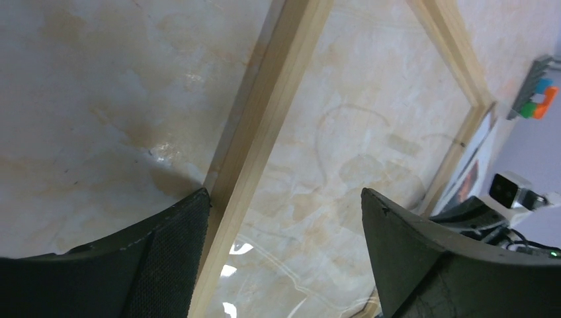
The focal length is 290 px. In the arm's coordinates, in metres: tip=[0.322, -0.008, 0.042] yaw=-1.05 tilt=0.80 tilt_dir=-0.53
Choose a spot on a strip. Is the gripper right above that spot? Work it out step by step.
Strip: pixel (304, 13)
Where the gripper would land: (253, 174)
Gap right in the image: about 0.032 m
Gap up in the image: about 0.084 m
Image right, in the arm's axes = (cos(yaw), sin(yaw)) = (cos(-1.05), sin(-1.05)) = (0.498, -0.867)
Image up, in the arm's axes = (-sin(yaw), cos(yaw)) = (0.867, 0.498)
Move = gap right * image right + gap up * image up = 0.032 * (0.498, -0.867) + 0.084 * (0.867, 0.498) = (0.089, 0.014) m
New position = tip + move = (0.322, -0.008) + (0.089, 0.014) = (0.411, 0.006) m
Distance to move = sqrt(0.089^2 + 0.014^2) = 0.090 m
Lined up (within 0.02 m)? 0.090 >= 0.02, so no
